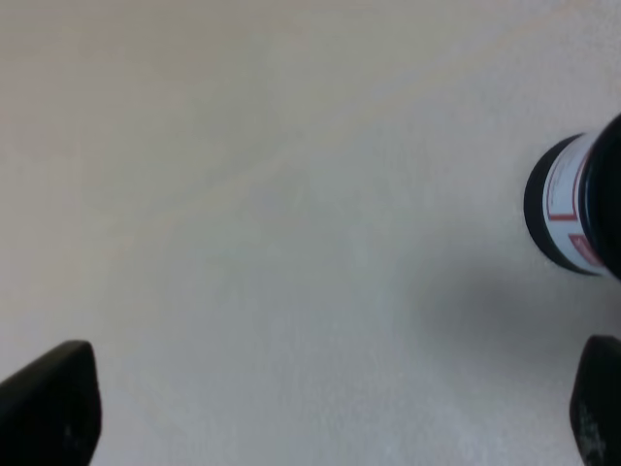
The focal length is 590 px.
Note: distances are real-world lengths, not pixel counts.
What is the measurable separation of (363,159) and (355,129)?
1.8 cm

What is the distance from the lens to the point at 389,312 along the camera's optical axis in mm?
347

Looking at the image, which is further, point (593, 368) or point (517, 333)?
point (517, 333)

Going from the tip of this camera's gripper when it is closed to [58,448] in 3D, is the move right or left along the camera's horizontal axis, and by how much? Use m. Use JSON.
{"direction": "left", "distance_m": 0.049}

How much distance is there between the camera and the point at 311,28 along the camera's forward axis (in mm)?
348

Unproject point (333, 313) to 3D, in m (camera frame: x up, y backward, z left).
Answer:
(-0.045, -0.347, -0.010)

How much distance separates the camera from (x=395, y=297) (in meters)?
0.35

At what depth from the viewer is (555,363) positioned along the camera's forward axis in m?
0.34

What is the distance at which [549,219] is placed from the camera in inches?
12.12

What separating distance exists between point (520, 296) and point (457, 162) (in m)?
0.09

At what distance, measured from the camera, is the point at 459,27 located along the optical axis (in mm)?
347

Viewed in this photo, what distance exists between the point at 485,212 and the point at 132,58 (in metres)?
0.23

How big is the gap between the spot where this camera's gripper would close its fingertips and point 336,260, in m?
0.22

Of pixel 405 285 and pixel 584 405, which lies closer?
pixel 584 405

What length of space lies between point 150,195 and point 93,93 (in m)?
0.07

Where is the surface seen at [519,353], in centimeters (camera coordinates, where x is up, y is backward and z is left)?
(-6.8, -34.6, -11.9)

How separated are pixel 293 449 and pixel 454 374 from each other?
104 millimetres

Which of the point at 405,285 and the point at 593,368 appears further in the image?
the point at 405,285

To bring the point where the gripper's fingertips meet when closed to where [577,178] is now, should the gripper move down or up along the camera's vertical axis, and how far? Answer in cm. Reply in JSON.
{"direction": "up", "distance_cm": 5.7}

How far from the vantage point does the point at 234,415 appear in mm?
347

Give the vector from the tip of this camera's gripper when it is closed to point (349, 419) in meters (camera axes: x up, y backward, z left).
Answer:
(-0.077, -0.223, -0.017)

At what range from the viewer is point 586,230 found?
0.27m

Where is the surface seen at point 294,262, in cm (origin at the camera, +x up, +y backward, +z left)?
(-1.5, -34.7, 1.3)

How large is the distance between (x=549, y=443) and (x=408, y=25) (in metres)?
0.26

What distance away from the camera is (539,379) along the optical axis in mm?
345
